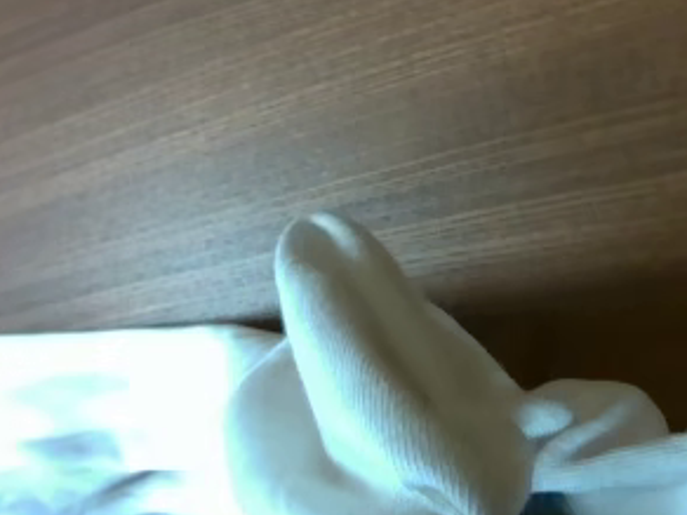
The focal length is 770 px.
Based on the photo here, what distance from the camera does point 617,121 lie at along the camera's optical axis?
0.277 meters

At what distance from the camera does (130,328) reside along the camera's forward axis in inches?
15.98

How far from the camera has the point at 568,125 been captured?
0.287m

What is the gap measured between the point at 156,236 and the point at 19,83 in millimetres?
120

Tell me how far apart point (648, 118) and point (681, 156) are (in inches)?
0.75

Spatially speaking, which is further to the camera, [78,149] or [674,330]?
[78,149]

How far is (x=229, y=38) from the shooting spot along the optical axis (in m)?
0.366

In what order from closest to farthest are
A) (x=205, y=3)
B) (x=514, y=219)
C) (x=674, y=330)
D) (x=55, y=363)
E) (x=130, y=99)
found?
(x=674, y=330)
(x=514, y=219)
(x=205, y=3)
(x=130, y=99)
(x=55, y=363)

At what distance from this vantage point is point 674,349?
272 millimetres

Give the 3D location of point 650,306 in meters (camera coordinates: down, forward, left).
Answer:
(0.019, 0.276, -0.117)

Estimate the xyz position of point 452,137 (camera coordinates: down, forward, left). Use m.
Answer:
(-0.050, 0.312, -0.046)

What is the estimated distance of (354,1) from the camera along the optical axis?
0.332 meters

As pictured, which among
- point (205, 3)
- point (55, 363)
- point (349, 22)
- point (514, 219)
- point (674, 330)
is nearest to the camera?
point (674, 330)

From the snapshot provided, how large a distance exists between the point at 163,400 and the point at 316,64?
0.583 ft

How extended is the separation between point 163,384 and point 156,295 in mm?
43

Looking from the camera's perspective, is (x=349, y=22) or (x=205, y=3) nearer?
(x=349, y=22)

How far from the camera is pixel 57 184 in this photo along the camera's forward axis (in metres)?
0.426

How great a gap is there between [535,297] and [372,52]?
4.96 inches

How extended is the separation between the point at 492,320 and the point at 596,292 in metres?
0.045

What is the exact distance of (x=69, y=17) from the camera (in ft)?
1.365

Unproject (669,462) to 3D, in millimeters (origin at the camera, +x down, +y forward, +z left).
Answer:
(61, 214, -96)

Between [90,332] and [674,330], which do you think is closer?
[674,330]

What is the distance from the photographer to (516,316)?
30.3 centimetres
